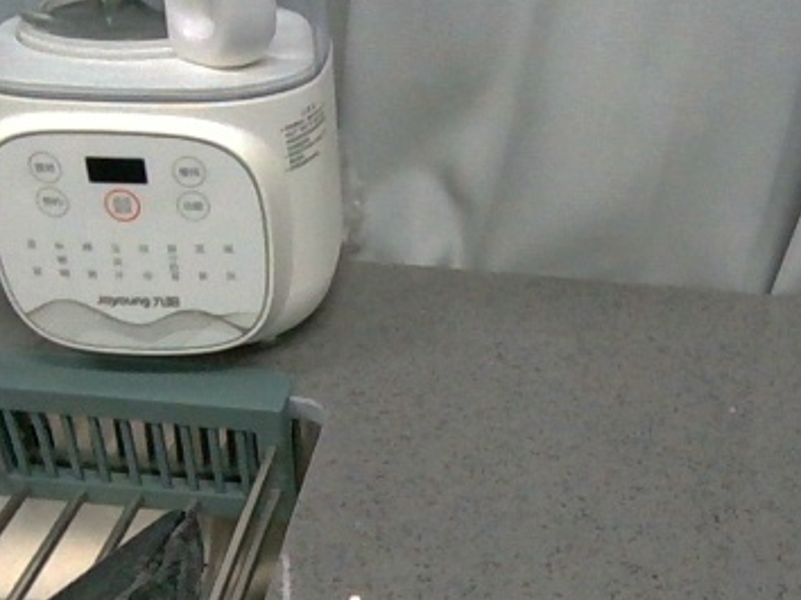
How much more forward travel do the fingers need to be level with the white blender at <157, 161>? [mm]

374 mm

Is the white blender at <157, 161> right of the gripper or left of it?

left

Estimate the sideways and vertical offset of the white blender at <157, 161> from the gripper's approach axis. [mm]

left: 176 mm and down: 67 mm

